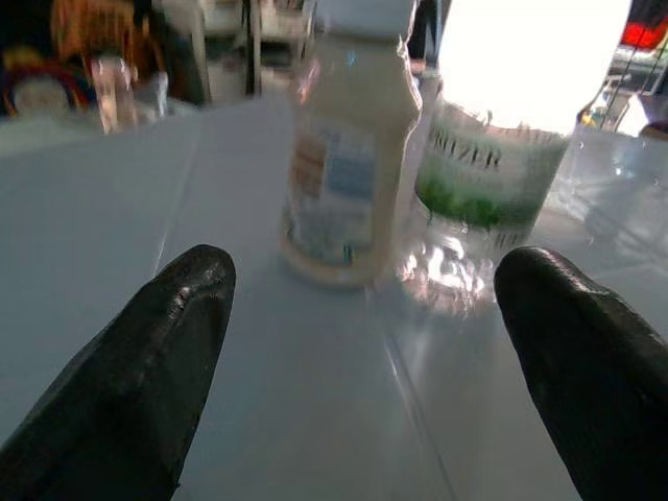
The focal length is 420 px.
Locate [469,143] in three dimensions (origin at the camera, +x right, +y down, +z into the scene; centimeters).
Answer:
(5.3, -3.9, 16.4)

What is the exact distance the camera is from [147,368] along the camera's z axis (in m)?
0.06

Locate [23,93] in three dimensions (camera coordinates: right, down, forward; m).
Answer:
(-0.931, -0.453, 1.264)

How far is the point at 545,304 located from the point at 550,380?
14mm

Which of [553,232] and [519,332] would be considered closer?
[519,332]

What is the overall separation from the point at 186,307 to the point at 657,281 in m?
0.28

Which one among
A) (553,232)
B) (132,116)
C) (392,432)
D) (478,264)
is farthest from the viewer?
(132,116)

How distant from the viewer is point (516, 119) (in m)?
0.15

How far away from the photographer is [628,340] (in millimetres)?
65

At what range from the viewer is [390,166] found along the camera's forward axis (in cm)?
16.8

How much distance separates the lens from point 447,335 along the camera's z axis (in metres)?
0.19

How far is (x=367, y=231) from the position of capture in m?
0.18

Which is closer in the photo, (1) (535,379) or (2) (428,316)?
(1) (535,379)

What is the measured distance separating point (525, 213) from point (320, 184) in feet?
0.28

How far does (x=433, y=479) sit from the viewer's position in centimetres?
12.8

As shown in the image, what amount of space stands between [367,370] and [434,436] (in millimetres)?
36

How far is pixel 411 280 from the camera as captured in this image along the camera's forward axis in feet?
0.68

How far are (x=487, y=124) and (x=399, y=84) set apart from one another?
0.04 meters

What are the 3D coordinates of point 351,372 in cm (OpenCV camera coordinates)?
(0.7, 4.9, 16.4)

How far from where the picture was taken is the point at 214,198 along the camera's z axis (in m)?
0.28

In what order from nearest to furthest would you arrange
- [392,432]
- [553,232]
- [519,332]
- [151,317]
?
[151,317] < [519,332] < [392,432] < [553,232]

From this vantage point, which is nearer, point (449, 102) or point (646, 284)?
point (449, 102)
